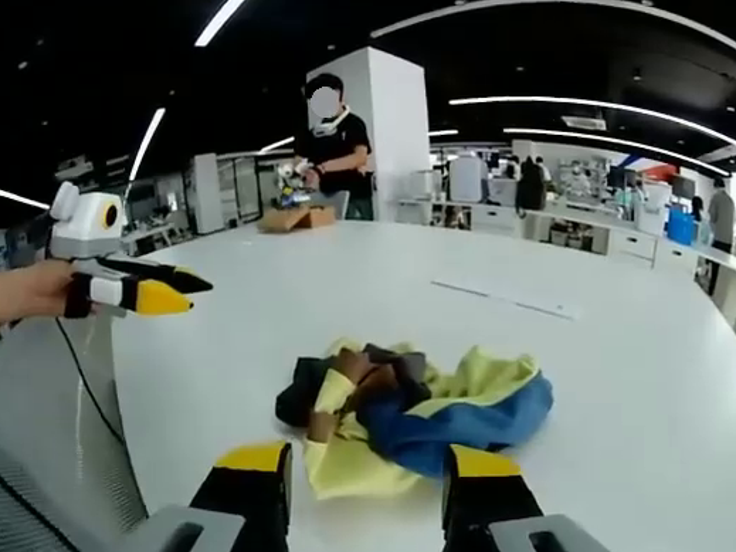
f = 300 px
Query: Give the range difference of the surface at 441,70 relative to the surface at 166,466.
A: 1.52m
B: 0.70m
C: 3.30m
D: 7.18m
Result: C
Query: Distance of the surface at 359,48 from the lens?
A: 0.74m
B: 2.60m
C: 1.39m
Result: B
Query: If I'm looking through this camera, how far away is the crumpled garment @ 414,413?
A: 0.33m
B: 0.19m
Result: B
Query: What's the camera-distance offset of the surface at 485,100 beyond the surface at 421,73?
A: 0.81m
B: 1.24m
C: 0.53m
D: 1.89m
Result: B
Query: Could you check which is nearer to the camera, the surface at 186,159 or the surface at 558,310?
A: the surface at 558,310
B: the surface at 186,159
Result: A
